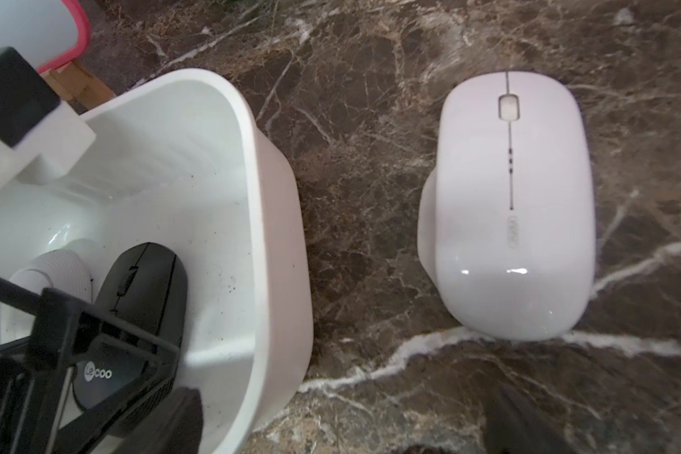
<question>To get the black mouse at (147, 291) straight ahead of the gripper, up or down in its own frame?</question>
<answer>The gripper should go down.</answer>
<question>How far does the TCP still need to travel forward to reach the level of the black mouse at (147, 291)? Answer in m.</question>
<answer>Something like 0.102 m.</answer>
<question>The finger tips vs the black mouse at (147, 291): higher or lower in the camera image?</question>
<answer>The finger tips are lower in the camera image.</answer>
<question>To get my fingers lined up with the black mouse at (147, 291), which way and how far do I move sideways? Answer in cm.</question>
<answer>Best guess: 11.1 cm to the left.</answer>
